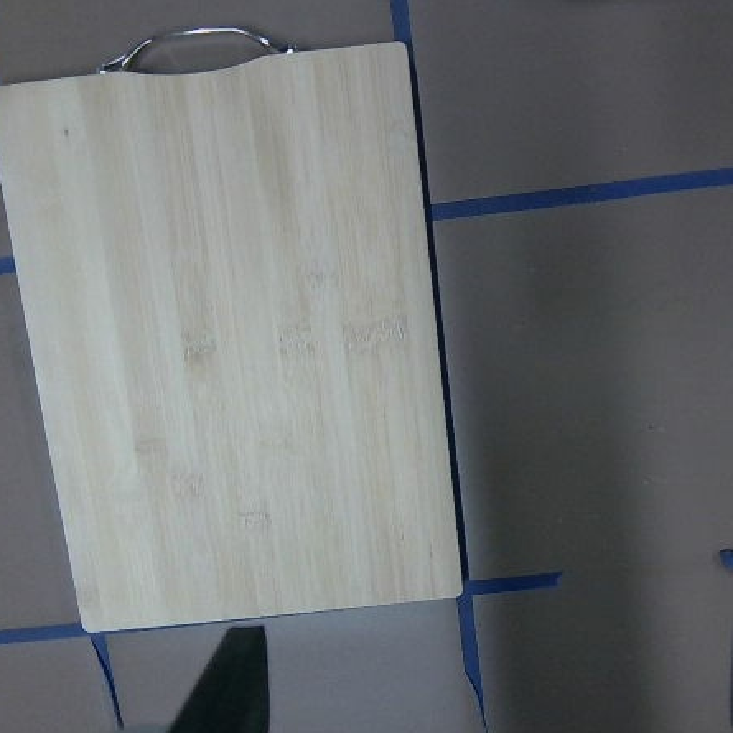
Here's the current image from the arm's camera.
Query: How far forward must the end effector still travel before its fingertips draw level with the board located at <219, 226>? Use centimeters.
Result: Roughly 29.8 centimeters ahead of the tips.
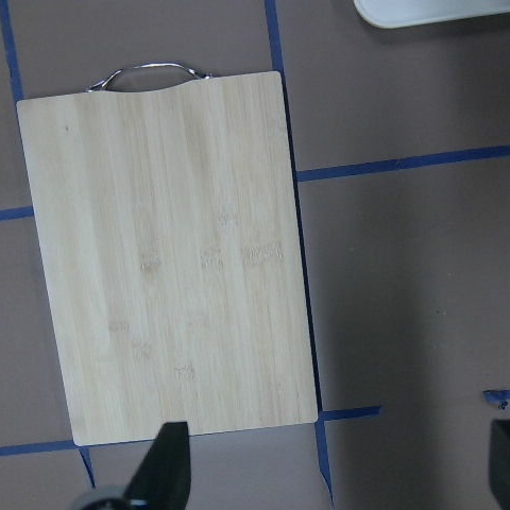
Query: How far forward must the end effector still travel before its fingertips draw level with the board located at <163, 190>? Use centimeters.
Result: Roughly 30.5 centimeters ahead of the tips.
